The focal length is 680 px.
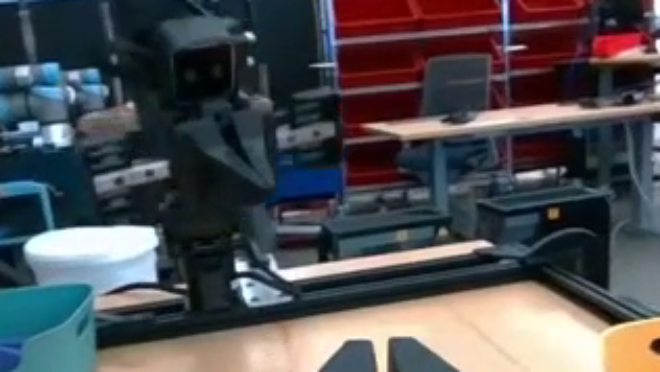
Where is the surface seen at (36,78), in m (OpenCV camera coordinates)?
(-1.109, -0.402, 2.580)

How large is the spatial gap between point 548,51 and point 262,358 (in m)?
3.632

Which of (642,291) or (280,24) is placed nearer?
(642,291)

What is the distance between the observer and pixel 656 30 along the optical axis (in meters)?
3.827

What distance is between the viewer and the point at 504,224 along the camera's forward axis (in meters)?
2.430

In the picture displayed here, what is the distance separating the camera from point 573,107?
3.507 metres

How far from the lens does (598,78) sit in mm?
3790

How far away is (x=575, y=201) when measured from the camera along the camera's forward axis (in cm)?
251.4

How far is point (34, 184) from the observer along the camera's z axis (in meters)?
2.423

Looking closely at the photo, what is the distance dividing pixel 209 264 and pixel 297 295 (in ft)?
0.332

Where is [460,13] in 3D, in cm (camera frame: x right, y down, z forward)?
(70.8, -92.9, 382.4)

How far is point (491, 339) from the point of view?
62.7 cm

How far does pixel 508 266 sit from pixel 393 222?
5.275 feet

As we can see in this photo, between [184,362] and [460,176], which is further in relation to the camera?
[460,176]

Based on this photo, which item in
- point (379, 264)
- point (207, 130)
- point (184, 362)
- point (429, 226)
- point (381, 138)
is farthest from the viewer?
point (381, 138)

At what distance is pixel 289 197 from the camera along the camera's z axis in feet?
11.480

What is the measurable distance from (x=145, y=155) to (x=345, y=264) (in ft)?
1.537

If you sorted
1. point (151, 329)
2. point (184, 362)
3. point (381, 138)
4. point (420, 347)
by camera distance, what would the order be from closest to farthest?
point (420, 347), point (184, 362), point (151, 329), point (381, 138)

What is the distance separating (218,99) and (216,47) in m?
0.036

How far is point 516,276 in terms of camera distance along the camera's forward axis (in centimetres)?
77.4

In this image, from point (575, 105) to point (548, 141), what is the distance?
0.298m

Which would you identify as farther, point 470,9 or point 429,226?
point 470,9

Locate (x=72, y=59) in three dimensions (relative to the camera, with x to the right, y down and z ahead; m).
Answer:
(-1.396, -0.677, 3.709)
